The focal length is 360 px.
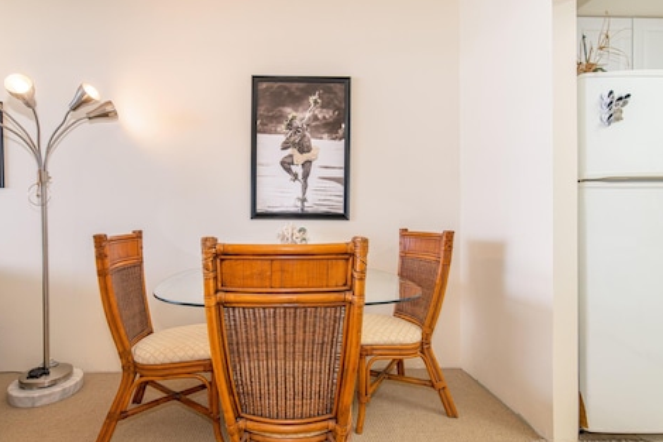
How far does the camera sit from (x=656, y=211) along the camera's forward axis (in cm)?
188

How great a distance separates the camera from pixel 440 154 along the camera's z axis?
9.05ft

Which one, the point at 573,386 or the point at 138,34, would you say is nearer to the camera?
the point at 573,386

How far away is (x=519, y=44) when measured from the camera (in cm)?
210

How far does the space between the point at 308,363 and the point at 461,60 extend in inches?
99.2

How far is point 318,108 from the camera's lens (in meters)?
2.61

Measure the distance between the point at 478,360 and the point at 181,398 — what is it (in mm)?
1911

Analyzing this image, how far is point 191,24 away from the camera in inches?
100

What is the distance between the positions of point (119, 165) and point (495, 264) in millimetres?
2629

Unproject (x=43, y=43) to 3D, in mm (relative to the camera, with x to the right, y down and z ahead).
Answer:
(-2070, -1270, 2410)

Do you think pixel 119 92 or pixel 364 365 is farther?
pixel 119 92

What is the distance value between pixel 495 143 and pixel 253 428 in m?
2.08

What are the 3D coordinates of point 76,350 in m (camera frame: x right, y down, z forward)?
(-1.83, 0.93, 2.39)

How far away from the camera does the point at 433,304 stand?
1976 millimetres

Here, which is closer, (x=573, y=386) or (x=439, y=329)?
(x=573, y=386)

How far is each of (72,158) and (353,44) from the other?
2.19 m

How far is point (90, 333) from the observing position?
7.90 ft

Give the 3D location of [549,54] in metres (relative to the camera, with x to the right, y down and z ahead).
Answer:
(1.04, -0.80, 1.87)

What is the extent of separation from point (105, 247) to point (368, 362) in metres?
1.41

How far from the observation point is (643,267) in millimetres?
1869

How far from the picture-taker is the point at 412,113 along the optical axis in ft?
8.99
